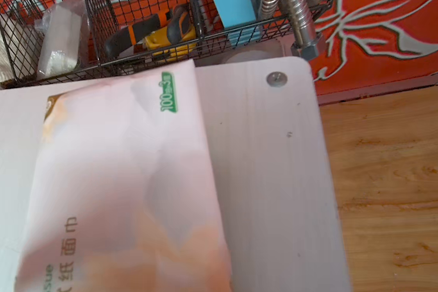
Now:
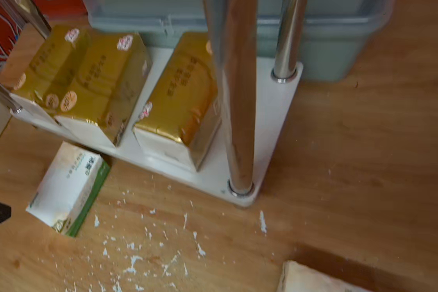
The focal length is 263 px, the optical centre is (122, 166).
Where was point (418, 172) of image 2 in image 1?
[371, 289]
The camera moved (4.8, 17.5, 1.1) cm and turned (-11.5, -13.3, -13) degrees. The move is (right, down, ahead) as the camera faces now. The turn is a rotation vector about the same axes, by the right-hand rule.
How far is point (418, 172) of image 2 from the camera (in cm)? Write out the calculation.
In image 1: (371, 289)
Lens distortion: small, but non-square pixels can throw off triangulation
Estimated depth ≈ 31.1 cm
